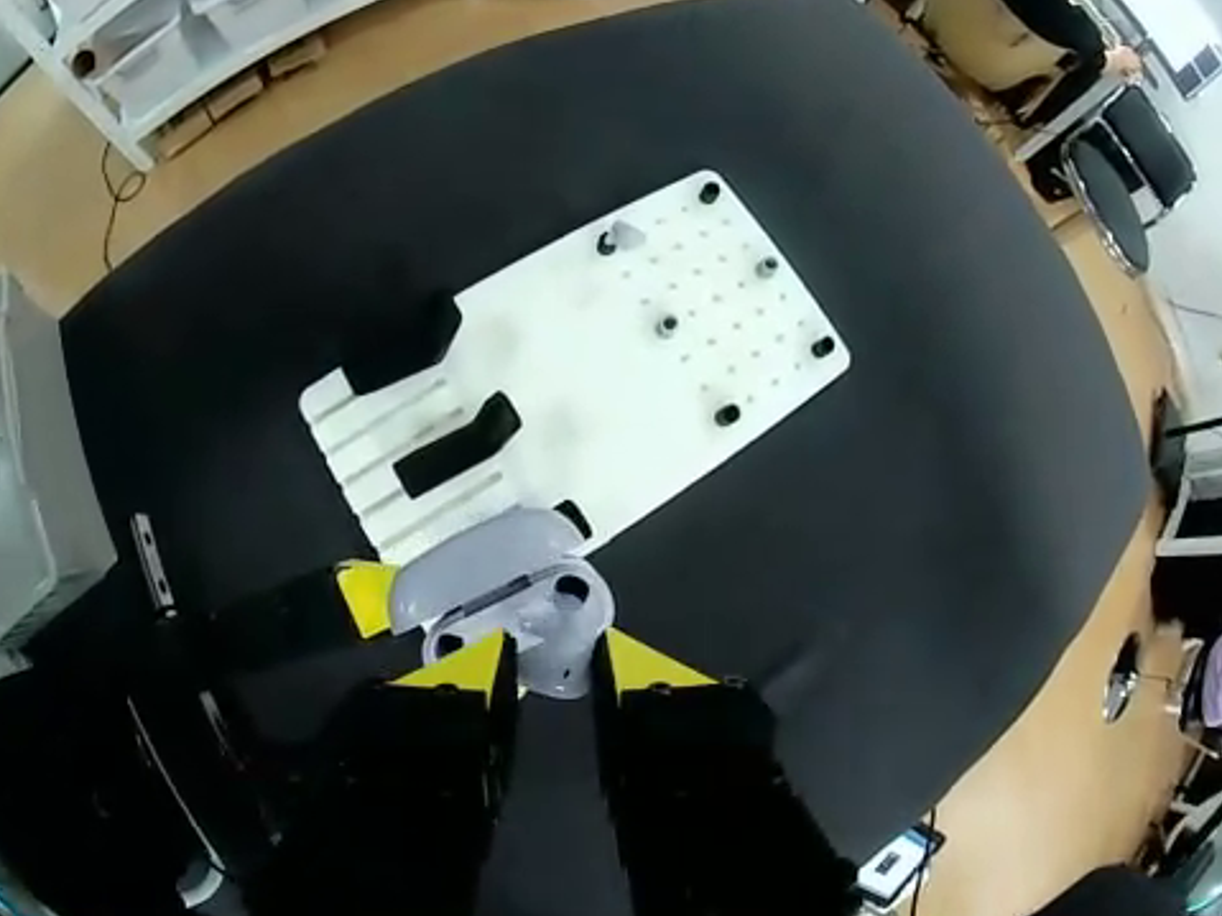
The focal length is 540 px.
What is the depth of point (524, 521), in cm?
12.2
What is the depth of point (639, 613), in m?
0.281
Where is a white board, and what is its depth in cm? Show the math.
Location: (618, 394)
Opposite edges: (502, 272), (650, 513)
Size in the image = sqrt((650 - 502)^2 + (513 - 272)^2) = 283 px
Real size: about 15.8 cm
Distance = focal length * real size / size in the image = 540 * 15.8 / 283 = 30.1 cm
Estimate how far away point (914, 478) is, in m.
0.305
